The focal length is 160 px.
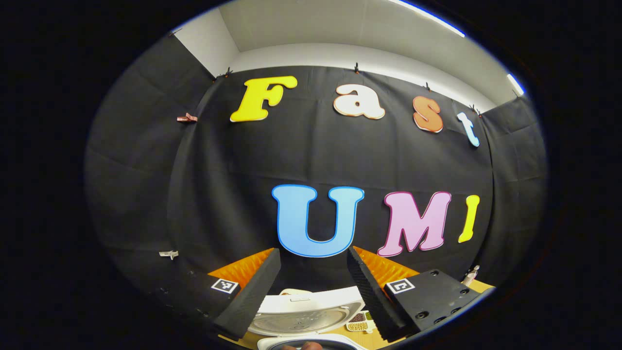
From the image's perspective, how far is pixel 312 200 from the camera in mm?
535

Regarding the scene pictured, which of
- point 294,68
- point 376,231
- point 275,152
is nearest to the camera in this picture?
point 376,231

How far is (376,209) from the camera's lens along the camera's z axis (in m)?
0.520

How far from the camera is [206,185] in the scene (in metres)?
0.537

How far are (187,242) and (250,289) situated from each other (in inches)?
27.19

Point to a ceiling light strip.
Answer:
(441, 23)

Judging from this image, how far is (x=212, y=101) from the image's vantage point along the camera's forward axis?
62.7 centimetres

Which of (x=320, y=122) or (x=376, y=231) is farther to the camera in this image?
(x=320, y=122)

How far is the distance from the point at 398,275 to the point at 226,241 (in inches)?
24.15

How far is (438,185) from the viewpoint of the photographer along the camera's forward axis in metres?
0.507

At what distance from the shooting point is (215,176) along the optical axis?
0.550 meters

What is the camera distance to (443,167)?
1.691 ft

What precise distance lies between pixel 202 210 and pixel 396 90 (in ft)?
3.742

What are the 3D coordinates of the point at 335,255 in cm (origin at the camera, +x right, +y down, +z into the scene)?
(8.3, 31.6, 48.9)

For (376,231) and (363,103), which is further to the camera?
(363,103)

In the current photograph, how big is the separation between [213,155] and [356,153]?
1.944 ft

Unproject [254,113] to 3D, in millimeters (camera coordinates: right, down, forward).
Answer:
(-257, -331, 603)

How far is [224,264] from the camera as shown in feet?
1.554
